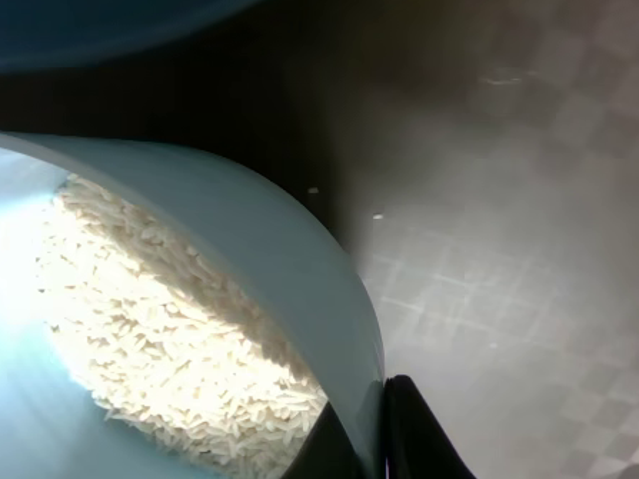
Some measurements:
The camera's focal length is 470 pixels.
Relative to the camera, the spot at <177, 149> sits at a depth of 121 millimetres.
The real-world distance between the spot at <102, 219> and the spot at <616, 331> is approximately 157 millimetres.
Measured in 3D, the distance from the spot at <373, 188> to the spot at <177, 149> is 52 millimetres.
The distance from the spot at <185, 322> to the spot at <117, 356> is 23 millimetres.
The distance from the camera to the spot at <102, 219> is 128 millimetres.
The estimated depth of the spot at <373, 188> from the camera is 130 millimetres.
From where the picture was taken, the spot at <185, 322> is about 131 millimetres away.
